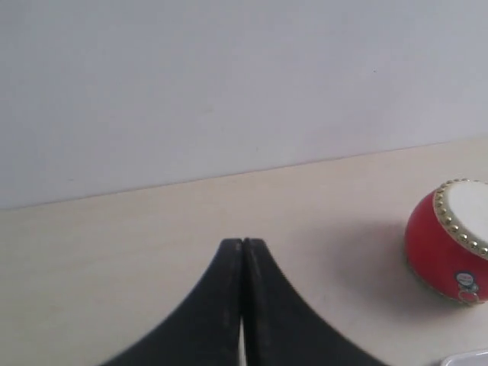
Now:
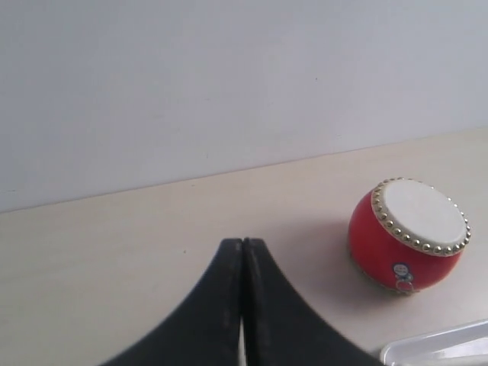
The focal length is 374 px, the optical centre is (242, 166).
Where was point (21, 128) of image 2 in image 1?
[78, 121]
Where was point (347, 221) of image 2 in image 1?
[404, 224]
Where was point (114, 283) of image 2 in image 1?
[163, 276]
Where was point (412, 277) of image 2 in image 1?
[477, 288]
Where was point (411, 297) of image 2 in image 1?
[474, 309]
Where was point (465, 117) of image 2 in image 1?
out of view
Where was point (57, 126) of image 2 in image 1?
[111, 120]
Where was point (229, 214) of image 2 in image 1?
[277, 212]
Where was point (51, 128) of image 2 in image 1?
[106, 122]
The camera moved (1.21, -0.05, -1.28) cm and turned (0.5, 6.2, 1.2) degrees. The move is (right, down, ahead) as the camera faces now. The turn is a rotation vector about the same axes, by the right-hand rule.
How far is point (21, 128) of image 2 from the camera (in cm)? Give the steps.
In image 1: (78, 121)
Lens distortion: small
Without the rotation = (78, 121) rotated by (-0.5, -6.2, -1.2) degrees = (26, 126)
Shift in x = 26 − 21 = 5 px, too small to triangulate
Depth by eye ≈ 42.2 cm
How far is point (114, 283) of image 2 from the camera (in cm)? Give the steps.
In image 1: (163, 276)
Lens distortion: small
Without the rotation = (163, 276) rotated by (-0.5, -6.2, -1.2) degrees = (122, 285)
Shift in x = 122 − 114 = 8 px, too small to triangulate
Depth by eye ≈ 44.8 cm
